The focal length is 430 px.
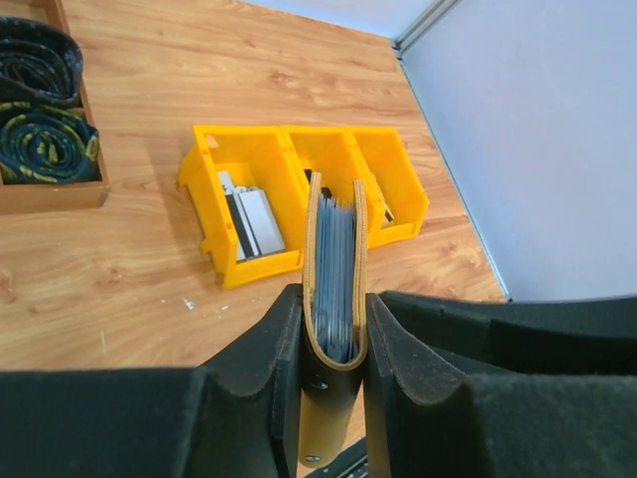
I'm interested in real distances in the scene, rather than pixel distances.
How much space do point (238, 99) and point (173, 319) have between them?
34.3 cm

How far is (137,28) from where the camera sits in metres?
0.586

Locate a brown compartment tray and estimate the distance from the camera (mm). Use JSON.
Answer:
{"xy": [10, 194], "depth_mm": 388}

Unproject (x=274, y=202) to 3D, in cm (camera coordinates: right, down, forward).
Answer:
(-5.7, -4.8, 57.2)

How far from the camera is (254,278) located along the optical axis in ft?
1.678

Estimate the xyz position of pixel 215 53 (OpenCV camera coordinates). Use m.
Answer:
(-0.153, -0.278, 0.651)

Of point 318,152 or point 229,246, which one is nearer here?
point 229,246

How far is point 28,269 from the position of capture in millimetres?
411

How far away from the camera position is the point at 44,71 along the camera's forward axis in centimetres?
45.0

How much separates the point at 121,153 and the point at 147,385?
52.6cm

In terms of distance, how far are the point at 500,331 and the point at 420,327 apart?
31 mm

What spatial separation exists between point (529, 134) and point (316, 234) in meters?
0.868

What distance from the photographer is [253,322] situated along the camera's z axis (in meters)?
0.521

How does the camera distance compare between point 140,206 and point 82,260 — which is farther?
point 140,206

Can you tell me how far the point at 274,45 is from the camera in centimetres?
73.6

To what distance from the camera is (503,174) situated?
91.1 centimetres

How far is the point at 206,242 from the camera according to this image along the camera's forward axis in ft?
1.650

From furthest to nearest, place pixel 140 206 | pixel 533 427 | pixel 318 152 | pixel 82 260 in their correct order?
pixel 318 152
pixel 140 206
pixel 82 260
pixel 533 427
